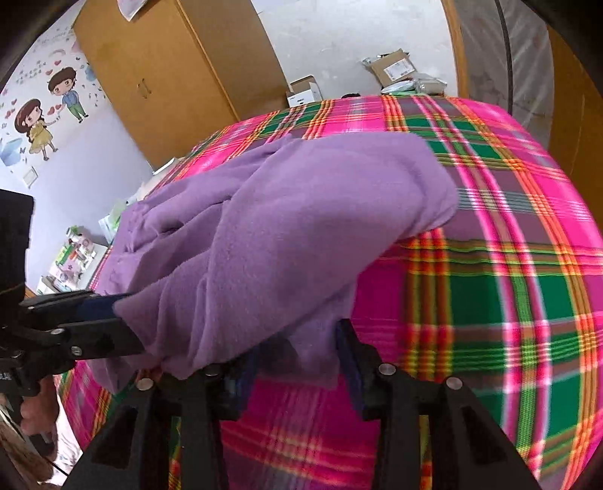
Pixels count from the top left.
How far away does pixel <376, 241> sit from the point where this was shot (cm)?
10.8 cm
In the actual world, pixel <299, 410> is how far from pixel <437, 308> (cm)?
9.9 cm
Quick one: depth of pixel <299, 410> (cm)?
11.1 cm
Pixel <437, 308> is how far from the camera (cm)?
11.8 cm
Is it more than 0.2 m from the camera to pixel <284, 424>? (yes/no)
No
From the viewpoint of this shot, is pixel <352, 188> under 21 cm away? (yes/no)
Yes
